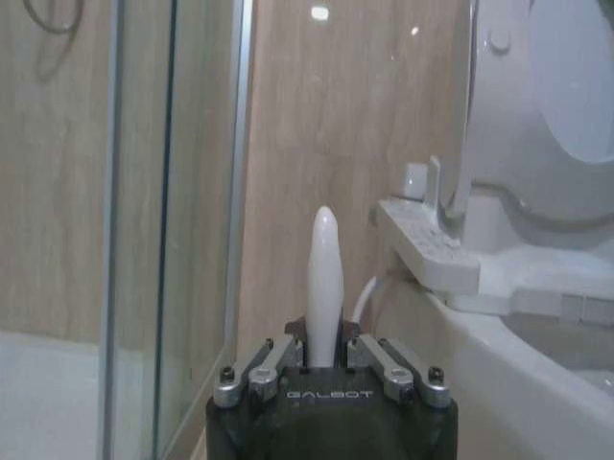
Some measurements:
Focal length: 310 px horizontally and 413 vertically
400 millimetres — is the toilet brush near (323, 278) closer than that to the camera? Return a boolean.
True
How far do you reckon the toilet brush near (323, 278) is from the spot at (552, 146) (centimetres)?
Approximately 47.2 centimetres.
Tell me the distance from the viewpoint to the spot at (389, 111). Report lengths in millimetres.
Approximately 818 millimetres.
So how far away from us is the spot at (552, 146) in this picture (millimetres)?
Approximately 464 millimetres.
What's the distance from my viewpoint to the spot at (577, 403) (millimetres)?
Approximately 271 millimetres.
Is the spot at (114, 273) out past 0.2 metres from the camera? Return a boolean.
True
